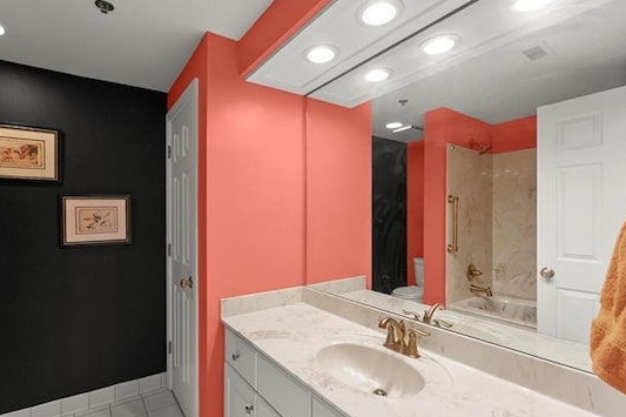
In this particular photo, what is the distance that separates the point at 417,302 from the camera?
1.47 m

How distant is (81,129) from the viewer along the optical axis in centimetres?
215

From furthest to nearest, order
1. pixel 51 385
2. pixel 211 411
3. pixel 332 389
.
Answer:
pixel 51 385
pixel 211 411
pixel 332 389

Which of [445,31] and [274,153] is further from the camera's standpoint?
[274,153]

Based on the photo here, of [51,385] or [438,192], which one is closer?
[438,192]

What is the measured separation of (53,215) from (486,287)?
2.61 m

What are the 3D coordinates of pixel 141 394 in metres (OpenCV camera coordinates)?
(-1.35, 1.45, 2.29)

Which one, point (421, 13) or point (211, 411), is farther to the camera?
point (211, 411)

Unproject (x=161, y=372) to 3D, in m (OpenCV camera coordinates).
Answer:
(-1.23, 1.34, 2.39)

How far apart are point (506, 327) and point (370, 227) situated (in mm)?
821

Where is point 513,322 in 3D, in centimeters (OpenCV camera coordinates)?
(72, 42, 116)

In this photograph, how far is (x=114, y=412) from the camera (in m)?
2.07

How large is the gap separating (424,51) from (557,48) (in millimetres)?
501

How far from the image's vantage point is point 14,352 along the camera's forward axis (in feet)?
6.20

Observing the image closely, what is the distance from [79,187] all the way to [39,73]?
0.79 meters

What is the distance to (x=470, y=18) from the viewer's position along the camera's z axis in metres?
1.22

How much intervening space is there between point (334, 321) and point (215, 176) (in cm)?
102

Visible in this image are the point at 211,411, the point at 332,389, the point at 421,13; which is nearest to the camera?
the point at 332,389

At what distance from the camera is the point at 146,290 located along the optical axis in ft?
7.70

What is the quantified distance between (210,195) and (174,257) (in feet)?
3.00

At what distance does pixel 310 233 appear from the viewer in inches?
79.3

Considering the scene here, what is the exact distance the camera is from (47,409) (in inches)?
77.2

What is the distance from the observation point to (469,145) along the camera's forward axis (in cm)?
132
